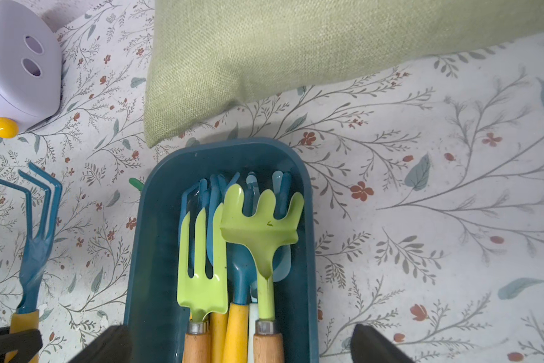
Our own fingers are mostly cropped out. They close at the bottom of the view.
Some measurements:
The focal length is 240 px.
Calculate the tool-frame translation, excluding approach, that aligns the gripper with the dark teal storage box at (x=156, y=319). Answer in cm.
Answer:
Left by 8.6 centimeters / down by 11.5 centimeters.
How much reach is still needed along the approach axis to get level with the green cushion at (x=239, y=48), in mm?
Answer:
159 millimeters.
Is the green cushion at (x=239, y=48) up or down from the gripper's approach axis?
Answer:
Up.
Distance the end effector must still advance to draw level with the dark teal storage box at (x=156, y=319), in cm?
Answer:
10.3 centimeters.
